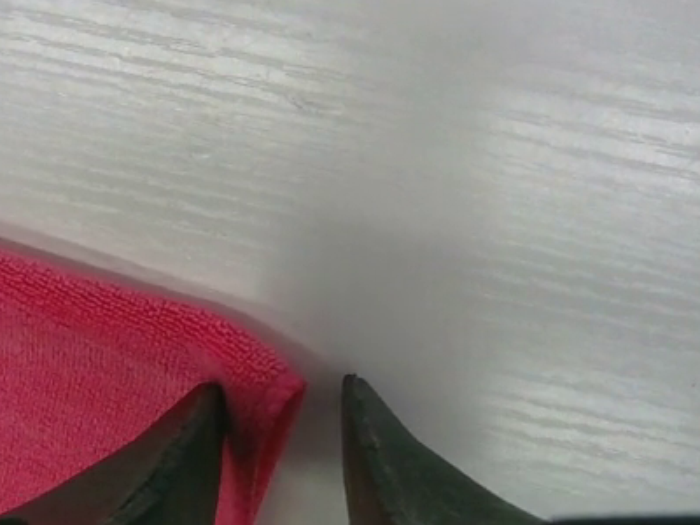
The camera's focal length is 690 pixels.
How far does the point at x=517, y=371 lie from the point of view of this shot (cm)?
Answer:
about 14.5 centimeters
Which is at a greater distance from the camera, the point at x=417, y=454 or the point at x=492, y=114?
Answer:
the point at x=492, y=114
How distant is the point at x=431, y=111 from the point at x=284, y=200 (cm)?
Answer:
about 3.4 centimeters
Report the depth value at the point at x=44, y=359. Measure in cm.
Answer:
about 14.8 centimeters
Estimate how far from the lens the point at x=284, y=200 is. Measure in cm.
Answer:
about 14.1 centimeters
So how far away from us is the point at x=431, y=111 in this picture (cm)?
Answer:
about 13.5 centimeters
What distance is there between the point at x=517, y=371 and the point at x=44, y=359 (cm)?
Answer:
about 10.2 centimeters
